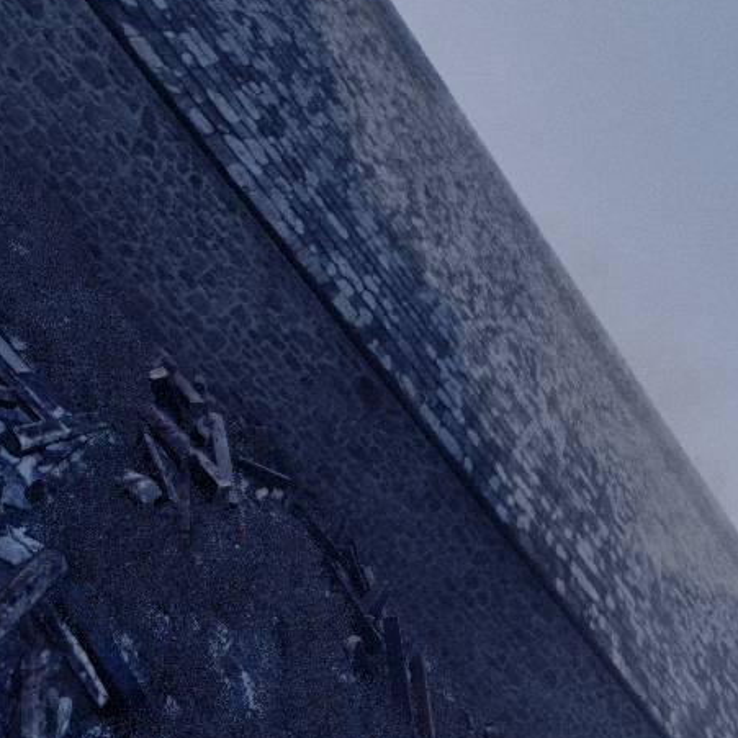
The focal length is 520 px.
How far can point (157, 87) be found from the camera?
7613 mm

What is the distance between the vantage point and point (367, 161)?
34.4 feet

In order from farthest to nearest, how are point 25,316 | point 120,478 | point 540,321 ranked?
point 540,321 > point 25,316 > point 120,478

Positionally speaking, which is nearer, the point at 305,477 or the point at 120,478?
the point at 120,478

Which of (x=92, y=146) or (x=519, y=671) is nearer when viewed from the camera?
(x=92, y=146)

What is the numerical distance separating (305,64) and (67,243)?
587 cm

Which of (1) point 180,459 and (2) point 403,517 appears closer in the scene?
(1) point 180,459

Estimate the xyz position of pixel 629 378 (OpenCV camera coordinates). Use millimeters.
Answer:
(8475, 250, 16819)

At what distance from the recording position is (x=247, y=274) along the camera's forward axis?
28.1 feet

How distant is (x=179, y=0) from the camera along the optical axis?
27.2ft

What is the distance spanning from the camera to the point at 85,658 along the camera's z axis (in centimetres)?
381

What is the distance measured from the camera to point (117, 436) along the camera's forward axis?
5.91 m

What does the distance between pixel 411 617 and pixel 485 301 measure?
6.67 meters

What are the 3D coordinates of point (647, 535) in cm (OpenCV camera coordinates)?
(738, 433, 1411)

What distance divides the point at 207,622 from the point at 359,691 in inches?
92.2

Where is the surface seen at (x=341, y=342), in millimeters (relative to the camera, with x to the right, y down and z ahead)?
(-456, -491, 8997)

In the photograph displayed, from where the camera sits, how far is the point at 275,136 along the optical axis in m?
8.89

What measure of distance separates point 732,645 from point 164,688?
1724 centimetres

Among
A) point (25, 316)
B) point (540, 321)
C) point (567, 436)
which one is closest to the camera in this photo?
point (25, 316)

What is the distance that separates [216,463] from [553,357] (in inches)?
380

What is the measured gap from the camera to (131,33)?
7.44 m

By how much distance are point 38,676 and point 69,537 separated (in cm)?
95

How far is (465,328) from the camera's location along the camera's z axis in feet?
36.3
